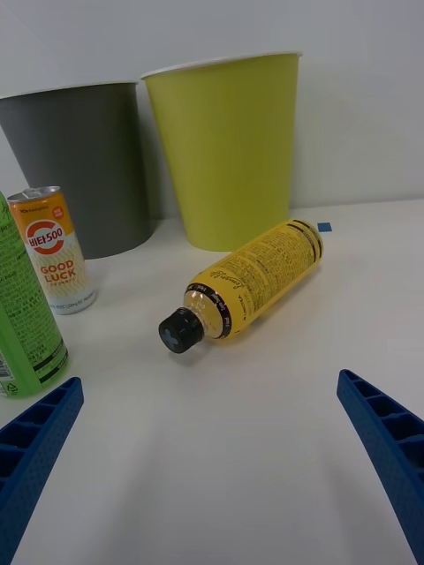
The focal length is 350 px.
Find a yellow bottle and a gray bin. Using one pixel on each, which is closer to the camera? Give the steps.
Yellow bottle: at (230, 295), depth ≈ 28.2 cm
Gray bin: at (94, 146), depth ≈ 45.9 cm
Comparison: 28.2 < 45.9
Answer: yellow bottle
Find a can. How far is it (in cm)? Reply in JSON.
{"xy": [44, 222], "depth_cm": 33.8}
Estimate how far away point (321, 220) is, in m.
0.549
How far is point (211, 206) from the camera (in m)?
0.460
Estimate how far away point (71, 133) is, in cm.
43.6
